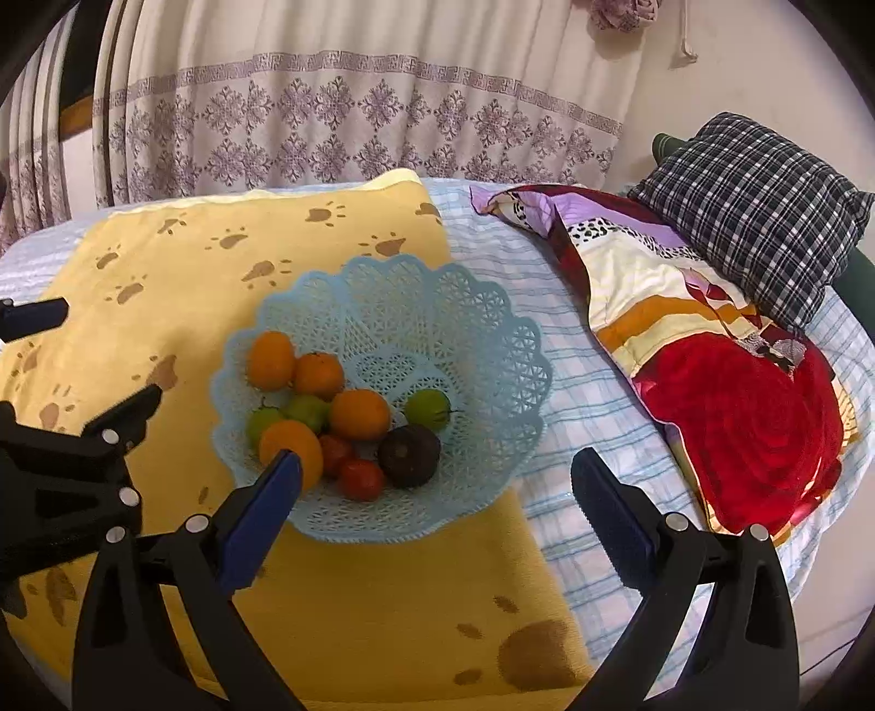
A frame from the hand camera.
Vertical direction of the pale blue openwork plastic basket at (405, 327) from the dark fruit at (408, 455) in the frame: up
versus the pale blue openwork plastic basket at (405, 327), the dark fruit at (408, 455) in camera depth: closer
